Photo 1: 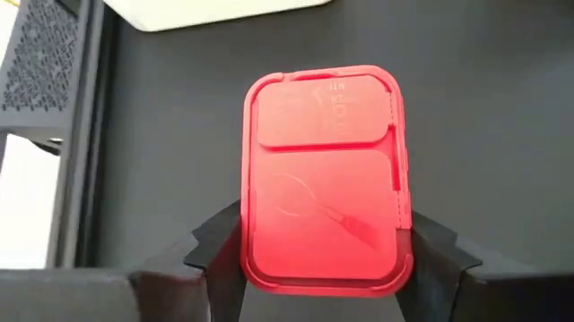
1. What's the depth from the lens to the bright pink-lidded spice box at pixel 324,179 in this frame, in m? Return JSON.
{"value_m": 0.081}
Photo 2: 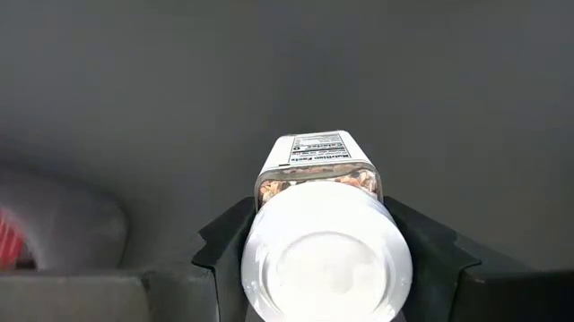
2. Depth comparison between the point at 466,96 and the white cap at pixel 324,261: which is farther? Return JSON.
{"value": "point at 466,96"}
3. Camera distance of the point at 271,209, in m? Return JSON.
{"value_m": 0.080}
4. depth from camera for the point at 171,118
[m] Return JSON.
{"value_m": 0.181}
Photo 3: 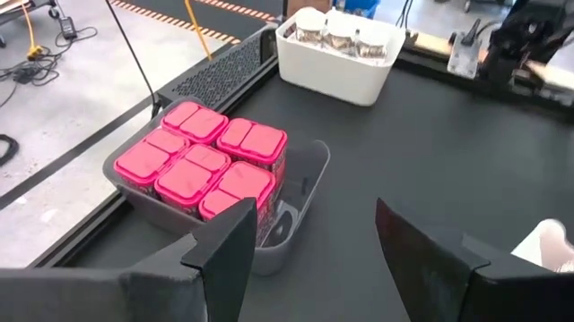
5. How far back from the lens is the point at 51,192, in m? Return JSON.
{"value_m": 1.323}
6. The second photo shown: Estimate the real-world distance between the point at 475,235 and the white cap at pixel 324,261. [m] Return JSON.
{"value_m": 0.174}
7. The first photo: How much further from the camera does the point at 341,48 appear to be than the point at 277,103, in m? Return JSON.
{"value_m": 0.127}
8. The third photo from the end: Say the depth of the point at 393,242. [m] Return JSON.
{"value_m": 0.076}
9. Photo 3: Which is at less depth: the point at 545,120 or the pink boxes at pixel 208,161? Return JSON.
{"value": "pink boxes at pixel 208,161"}
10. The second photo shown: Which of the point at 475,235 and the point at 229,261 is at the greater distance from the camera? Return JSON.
{"value": "point at 475,235"}
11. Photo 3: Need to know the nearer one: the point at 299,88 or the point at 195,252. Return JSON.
{"value": "point at 195,252"}
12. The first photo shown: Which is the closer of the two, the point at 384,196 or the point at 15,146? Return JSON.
{"value": "point at 384,196"}
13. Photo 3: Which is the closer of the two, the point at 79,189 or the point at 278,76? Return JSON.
{"value": "point at 278,76"}
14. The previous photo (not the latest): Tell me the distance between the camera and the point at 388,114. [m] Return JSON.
{"value_m": 0.193}
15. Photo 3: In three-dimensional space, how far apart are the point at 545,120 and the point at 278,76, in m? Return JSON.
{"value_m": 0.466}
